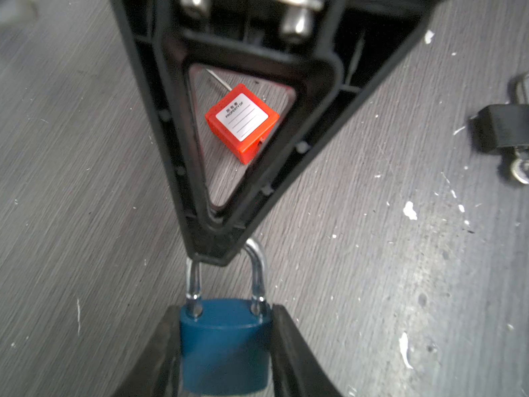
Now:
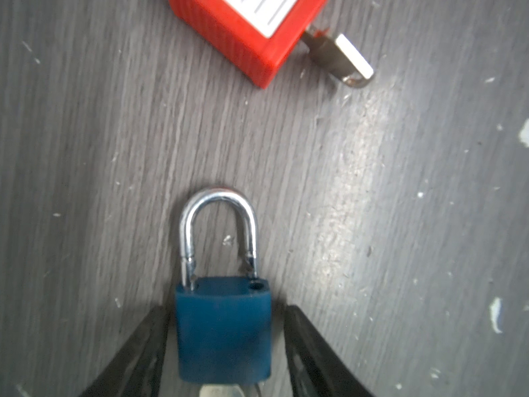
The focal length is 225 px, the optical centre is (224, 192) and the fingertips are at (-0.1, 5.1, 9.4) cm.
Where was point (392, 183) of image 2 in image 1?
[315, 225]
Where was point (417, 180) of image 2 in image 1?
[332, 226]
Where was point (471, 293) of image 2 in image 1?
[378, 320]
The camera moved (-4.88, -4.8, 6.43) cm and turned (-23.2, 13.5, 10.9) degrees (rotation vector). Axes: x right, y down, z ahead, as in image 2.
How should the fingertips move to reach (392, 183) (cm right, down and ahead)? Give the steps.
Same point in image 1: (315, 225)
Lens distortion: small
Without the rotation = (315, 225) rotated by (23.2, -13.5, -10.9) degrees = (255, 121)
Shift in x = 255 - 392 = -137 px
Pixels from centre = 255 - 224 = 31 px
Depth = (focal length · move right - pixels from centre · move ahead) / shift = (225 · (-4.88) - 31 · 6.43) / (-137) = (-1098 - 199.33) / (-137) = -1297.33 / (-137) = 9.5 cm
Right of the camera = (x - centre x) · depth / focal length = (392 - 224) · 9.5 / 225 = 7.1 cm
Down from the camera = (y - centre y) · depth / focal length = (183 - 192) · 9.5 / 225 = -0.4 cm
Offset = (right, down, depth) - fingertips = (7.1, -0.4, 9.5) - (-0.1, 5.1, 9.4) = (7.2, -5.5, 0.1) cm
Between the fingers? no
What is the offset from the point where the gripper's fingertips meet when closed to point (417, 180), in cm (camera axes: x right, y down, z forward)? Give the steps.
Same point in image 1: (332, 226)
Lens distortion: small
Without the rotation = (332, 226) rotated by (23.2, -13.5, -10.9) degrees = (270, 119)
Shift in x = 270 - 417 = -147 px
Pixels from centre = 270 - 224 = 46 px
Depth = (focal length · move right - pixels from centre · move ahead) / shift = (225 · (-4.88) - 46 · 6.43) / (-147) = (-1098 - 295.78) / (-147) = -1393.78 / (-147) = 9.5 cm
Right of the camera = (x - centre x) · depth / focal length = (417 - 224) · 9.5 / 225 = 8.1 cm
Down from the camera = (y - centre y) · depth / focal length = (180 - 192) · 9.5 / 225 = -0.5 cm
Offset = (right, down, depth) - fingertips = (8.1, -0.5, 9.5) - (-0.1, 5.1, 9.4) = (8.2, -5.6, 0.1) cm
Between the fingers? no
